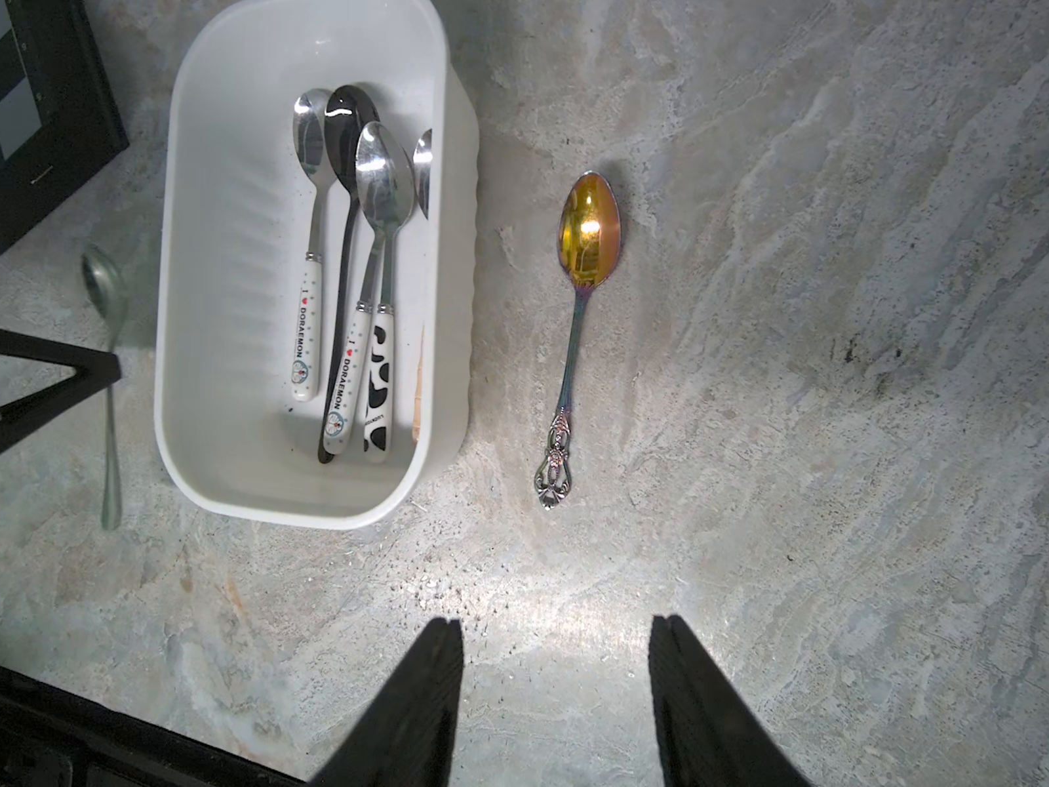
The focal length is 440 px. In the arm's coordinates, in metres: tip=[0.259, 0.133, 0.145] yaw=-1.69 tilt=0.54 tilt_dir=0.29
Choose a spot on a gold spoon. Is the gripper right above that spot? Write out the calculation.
Gold spoon: at (590, 211)
Spot straight below the gripper: (606, 500)
Error right in the image: about -0.005 m
Error up in the image: about 0.134 m
Image right, in the arm's axes = (cos(yaw), sin(yaw)) = (cos(-1.69), sin(-1.69)) = (-0.119, -0.993)
Image up, in the arm's axes = (-sin(yaw), cos(yaw)) = (0.993, -0.119)
Move = error right * image right + error up * image up = -0.005 * (-0.119, -0.993) + 0.134 * (0.993, -0.119) = (0.134, -0.011) m
Goal = tip + move = (0.259, 0.133) + (0.134, -0.011) = (0.393, 0.122) m
Length of the move = sqrt(0.134^2 + (-0.011)^2) = 0.134 m
Lined up (within 0.02 m)? 0.134 >= 0.02, so no
